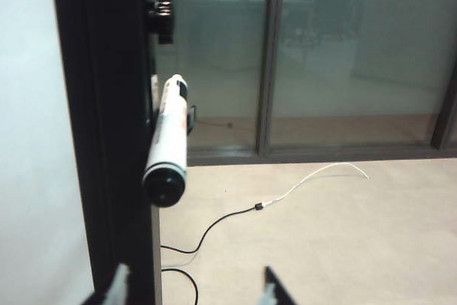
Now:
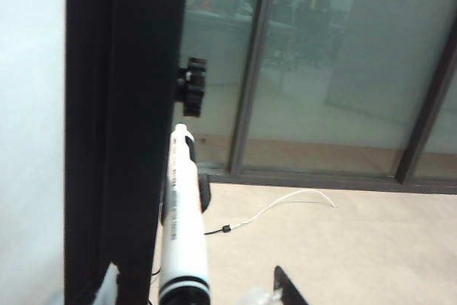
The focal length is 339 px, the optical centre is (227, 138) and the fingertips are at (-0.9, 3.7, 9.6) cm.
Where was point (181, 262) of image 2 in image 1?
[162, 155]
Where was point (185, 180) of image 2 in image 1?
[173, 108]
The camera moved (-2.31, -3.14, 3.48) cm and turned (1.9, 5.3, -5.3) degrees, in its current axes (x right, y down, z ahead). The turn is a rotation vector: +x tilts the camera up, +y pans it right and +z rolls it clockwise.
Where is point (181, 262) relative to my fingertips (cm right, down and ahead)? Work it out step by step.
In image 1: (162, 155)
Lens distortion: small
Without the rotation = (162, 155) rotated by (-1.9, -5.3, 5.3) degrees = (127, 159)
Parallax in y = 159 - 262 = -103 px
Pixels from centre = 159 - 138 = 21 px
Depth = (focal length · move down - pixels from centre · move ahead) / parallax = (339 · (-3.14) - 21 · 3.48) / (-103) = (-1064.46 - 73.08) / (-103) = -1137.54 / (-103) = 11.0 cm
Right of the camera = (x - centre x) · depth / focal length = (181 - 227) · 11.0 / 339 = -1.5 cm
Down from the camera = (y - centre y) · depth / focal length = (262 - 138) · 11.0 / 339 = 4.0 cm
Offset = (right, down, depth) - fingertips = (-1.5, 4.0, 11.0) - (-0.9, 3.7, 9.6) = (-0.6, 0.3, 1.4) cm
Would closing now pinch that exact spot? maybe
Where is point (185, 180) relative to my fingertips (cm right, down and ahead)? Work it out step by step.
In image 1: (173, 108)
Lens distortion: small
Without the rotation = (173, 108) rotated by (-1.9, -5.3, 5.3) degrees = (143, 112)
Parallax in y = 112 - 180 = -68 px
Pixels from centre = 112 - 138 = -26 px
Depth = (focal length · move down - pixels from centre · move ahead) / parallax = (339 · (-3.14) - (-26) · 3.48) / (-68) = (-1064.46 - (-90.48)) / (-68) = -973.98 / (-68) = 14.3 cm
Right of the camera = (x - centre x) · depth / focal length = (185 - 227) · 14.3 / 339 = -1.8 cm
Down from the camera = (y - centre y) · depth / focal length = (180 - 138) · 14.3 / 339 = 1.8 cm
Offset = (right, down, depth) - fingertips = (-1.8, 1.8, 14.3) - (-0.9, 3.7, 9.6) = (-0.9, -1.9, 4.7) cm
Would closing now pinch that exact spot? no
